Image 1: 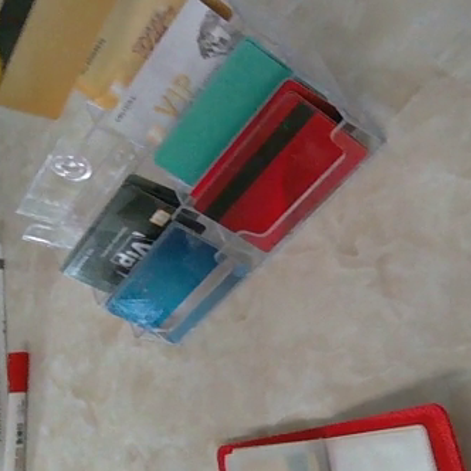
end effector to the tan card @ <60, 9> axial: 19.6 centimetres
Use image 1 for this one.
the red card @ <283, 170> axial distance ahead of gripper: 21.0 centimetres
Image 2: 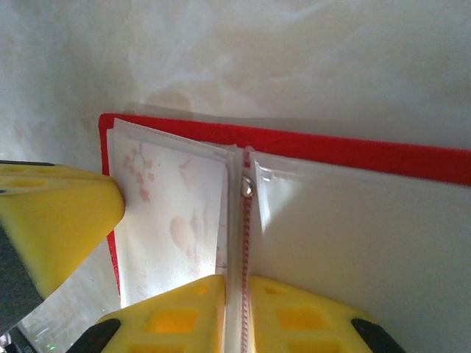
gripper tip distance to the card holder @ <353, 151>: 5.7 centimetres
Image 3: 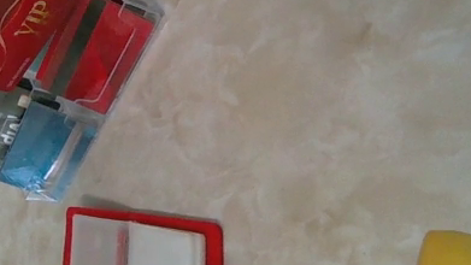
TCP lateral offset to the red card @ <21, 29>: left: 10.2 centimetres
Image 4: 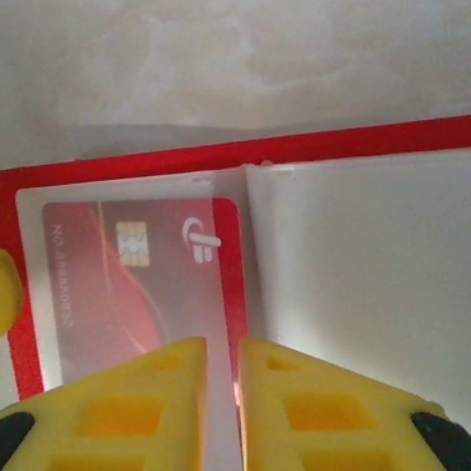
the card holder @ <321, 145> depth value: 10.4 centimetres
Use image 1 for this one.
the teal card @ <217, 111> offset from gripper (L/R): left: 1.4 centimetres
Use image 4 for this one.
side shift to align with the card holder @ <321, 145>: right: 2.1 centimetres
